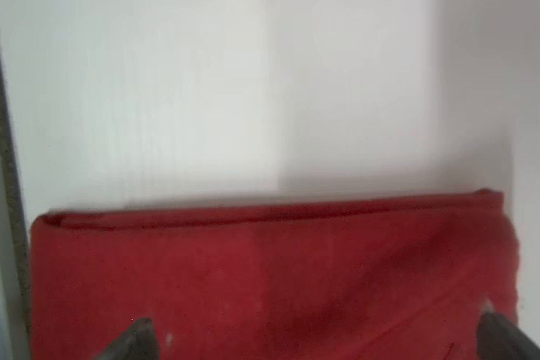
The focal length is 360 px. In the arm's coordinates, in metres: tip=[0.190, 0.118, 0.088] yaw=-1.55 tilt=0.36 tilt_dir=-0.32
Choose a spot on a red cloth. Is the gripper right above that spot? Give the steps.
Red cloth: at (260, 283)
Spot straight below the gripper: (304, 227)
Error right in the image ≈ -0.019 m
Error up in the image ≈ -0.023 m
Image right, in the arm's axes = (cos(yaw), sin(yaw)) = (cos(-1.55), sin(-1.55)) = (0.021, -1.000)
Image up, in the arm's axes = (-sin(yaw), cos(yaw)) = (1.000, 0.021)
Move = error right · image right + error up · image up = -0.019 · (0.021, -1.000) + (-0.023) · (1.000, 0.021) = (-0.023, 0.019) m
Goal = tip + move = (0.190, 0.118) + (-0.023, 0.019) = (0.167, 0.137) m
Distance to move = √((-0.023)² + 0.019²) = 0.030 m
Lined up (within 0.02 m)? 0.030 ≥ 0.02, so no
